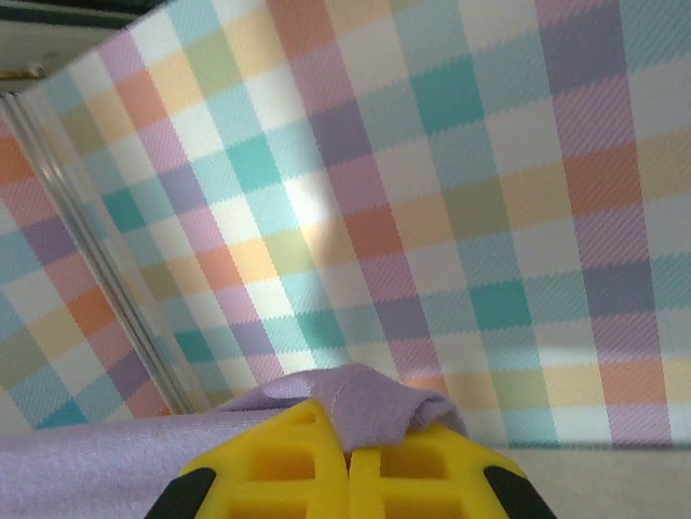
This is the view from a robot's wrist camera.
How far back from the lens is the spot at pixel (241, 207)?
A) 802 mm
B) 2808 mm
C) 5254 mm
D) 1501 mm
A
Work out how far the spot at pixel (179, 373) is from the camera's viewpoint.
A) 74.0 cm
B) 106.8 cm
B
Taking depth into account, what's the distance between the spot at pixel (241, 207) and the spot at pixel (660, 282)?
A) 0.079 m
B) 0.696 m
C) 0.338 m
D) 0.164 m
B
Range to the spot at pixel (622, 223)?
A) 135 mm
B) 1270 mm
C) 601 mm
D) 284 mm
C
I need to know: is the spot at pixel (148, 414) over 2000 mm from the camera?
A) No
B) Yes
A
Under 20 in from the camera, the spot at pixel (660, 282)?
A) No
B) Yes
A
